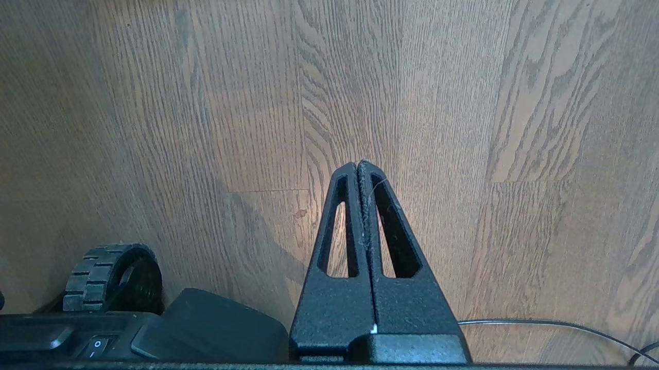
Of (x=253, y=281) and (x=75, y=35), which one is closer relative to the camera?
(x=75, y=35)

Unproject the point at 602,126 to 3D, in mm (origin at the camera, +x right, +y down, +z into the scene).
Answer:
(358, -83, 431)

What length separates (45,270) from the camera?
55.0 centimetres

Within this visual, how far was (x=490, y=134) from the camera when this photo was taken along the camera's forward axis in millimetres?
434

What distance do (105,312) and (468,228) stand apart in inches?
19.05

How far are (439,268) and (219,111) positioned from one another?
1.321 feet

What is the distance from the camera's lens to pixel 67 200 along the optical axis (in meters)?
0.49

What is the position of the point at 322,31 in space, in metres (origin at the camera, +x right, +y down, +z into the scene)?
(-0.010, -0.188, 0.390)

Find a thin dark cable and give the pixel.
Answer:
(540, 322)

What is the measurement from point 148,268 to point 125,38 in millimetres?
320

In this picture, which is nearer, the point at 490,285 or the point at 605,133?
the point at 605,133

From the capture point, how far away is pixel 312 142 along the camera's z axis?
0.45 m

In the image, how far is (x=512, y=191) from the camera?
46.6 cm

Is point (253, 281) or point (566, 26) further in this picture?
point (253, 281)

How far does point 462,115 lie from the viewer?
1.393ft

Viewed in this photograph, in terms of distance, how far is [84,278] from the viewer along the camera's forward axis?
42.1cm

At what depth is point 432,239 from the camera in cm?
50.1

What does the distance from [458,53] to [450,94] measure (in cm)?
4.8
